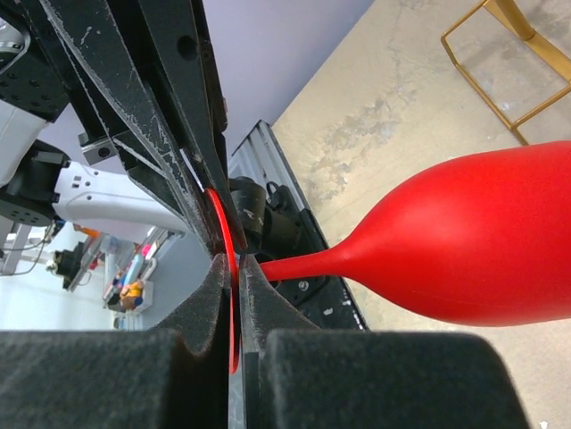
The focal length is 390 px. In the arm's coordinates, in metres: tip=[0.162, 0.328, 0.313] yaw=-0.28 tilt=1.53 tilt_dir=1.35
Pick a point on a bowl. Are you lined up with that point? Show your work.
Bowl: pixel (497, 242)
Where the gripper would land if lowered vertically: (539, 372)
Error right in the image ≈ 0.071 m, ignoring height (the point only appears left of the landing spot because of the viewpoint)
Error up in the image ≈ -0.005 m, ignoring height (the point only appears above the landing spot because of the viewpoint)
Image right, in the arm's axes = (cos(yaw), sin(yaw)) = (cos(-0.28), sin(-0.28)) = (0.961, -0.276)
Image up, in the arm's axes = (-sin(yaw), cos(yaw)) = (0.276, 0.961)
Move = error right × image right + error up × image up = 0.071 × (0.961, -0.276) + (-0.005) × (0.276, 0.961) = (0.067, -0.024) m
Target = tip + move = (0.162, 0.328) + (0.067, -0.024) = (0.229, 0.304) m
Distance to move = √(0.067² + (-0.024)²) = 0.071 m
Lined up (within 0.02 m)? 0.071 ≥ 0.02, so no
